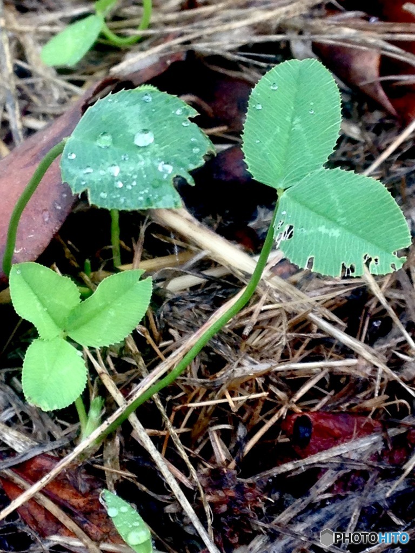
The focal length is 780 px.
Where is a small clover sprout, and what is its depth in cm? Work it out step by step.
Location: (73, 323)
Endpoints: (23, 391), (132, 270)
Size in pixels = sqrt((132 - 23)**2 + (391 - 270)**2) = 163 px
True size ~ 2.3 cm
Distance from the camera = focal length * true size / size in pixels = 780 * 2.3 / 163 = 11.0 cm
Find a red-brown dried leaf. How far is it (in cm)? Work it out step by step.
Location: (326, 430)
Endpoints: (286, 433), (381, 424)
Size in pixels = sqrt((381 - 286)**2 + (433 - 424)**2) = 95 px
True size ~ 1.5 cm
Distance from the camera = focal length * true size / size in pixels = 780 * 1.5 / 95 = 12.3 cm
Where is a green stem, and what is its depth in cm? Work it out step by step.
Location: (207, 334)
Endpoints: (102, 438), (276, 203)
Size in pixels = sqrt((276 - 102)**2 + (438 - 203)**2) = 292 px
True size ~ 4.0 cm
Distance from the camera = focal length * true size / size in pixels = 780 * 4.0 / 292 = 10.7 cm
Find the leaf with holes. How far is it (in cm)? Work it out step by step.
Location: (134, 150)
Endpoints: (63, 176), (198, 127)
Size in pixels = sqrt((198 - 63)**2 + (176 - 127)**2) = 144 px
True size ~ 2.0 cm
Distance from the camera = focal length * true size / size in pixels = 780 * 2.0 / 144 = 10.8 cm
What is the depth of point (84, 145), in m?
0.107
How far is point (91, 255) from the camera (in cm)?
13.3
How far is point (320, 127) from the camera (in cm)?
10.6
